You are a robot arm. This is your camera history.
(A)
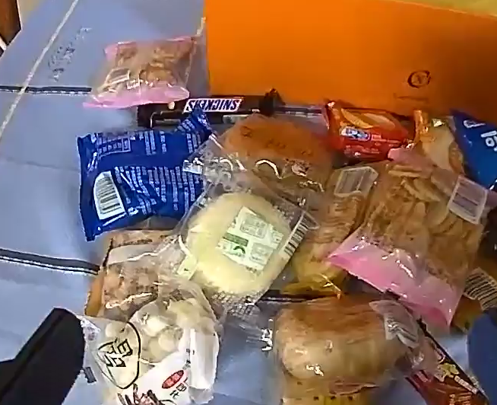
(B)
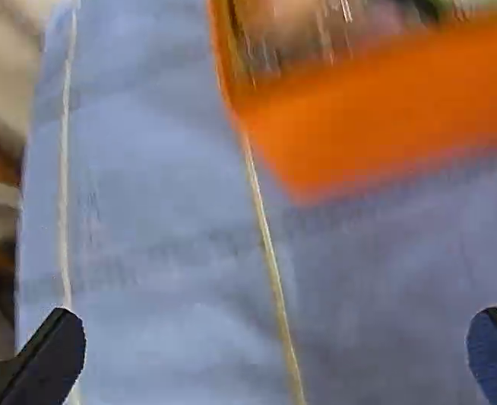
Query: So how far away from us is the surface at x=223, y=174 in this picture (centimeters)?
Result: 30 cm.
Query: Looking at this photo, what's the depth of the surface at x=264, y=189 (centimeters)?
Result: Its depth is about 28 cm.
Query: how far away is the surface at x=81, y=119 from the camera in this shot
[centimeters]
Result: Around 36 cm.
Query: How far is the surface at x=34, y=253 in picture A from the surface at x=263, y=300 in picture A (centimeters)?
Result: I get 17 cm.
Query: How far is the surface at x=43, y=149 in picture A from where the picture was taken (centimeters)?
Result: The depth is 37 cm.
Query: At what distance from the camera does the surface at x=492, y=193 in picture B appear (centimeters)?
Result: 23 cm from the camera.
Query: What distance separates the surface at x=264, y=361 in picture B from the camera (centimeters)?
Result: It's about 25 cm away.
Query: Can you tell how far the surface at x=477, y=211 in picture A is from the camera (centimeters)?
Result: It's 26 cm away.
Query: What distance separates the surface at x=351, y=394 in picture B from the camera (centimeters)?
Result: Approximately 23 cm.
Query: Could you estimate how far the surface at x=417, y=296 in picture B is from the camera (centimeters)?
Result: The camera is 23 cm from the surface at x=417, y=296 in picture B.
